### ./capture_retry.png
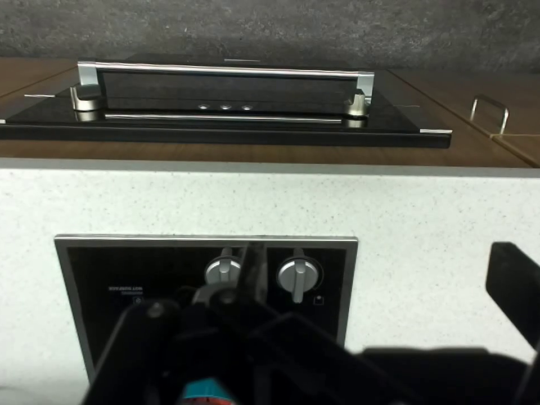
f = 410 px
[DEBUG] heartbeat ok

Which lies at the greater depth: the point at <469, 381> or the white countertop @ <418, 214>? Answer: the white countertop @ <418, 214>
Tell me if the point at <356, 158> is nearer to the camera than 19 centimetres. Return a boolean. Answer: false
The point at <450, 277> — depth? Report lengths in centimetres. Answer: about 43.9 centimetres
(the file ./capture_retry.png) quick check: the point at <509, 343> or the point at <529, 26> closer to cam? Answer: the point at <509, 343>
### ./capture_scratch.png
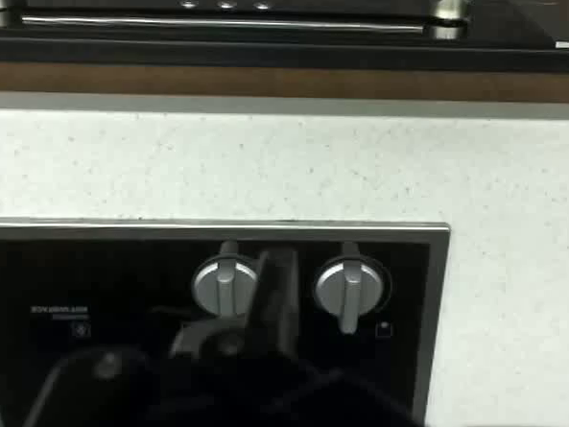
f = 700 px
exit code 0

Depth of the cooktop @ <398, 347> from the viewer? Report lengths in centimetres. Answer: about 46.7 centimetres
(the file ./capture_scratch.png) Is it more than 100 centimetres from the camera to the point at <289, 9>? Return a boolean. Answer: false
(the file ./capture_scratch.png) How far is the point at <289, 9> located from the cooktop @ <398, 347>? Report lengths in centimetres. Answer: about 29.4 centimetres
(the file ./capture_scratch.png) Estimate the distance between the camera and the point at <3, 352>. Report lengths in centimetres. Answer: about 47.4 centimetres
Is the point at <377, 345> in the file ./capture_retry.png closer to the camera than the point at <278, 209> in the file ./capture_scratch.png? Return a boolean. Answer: false
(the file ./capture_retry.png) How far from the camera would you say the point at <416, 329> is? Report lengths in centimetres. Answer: about 47.5 centimetres
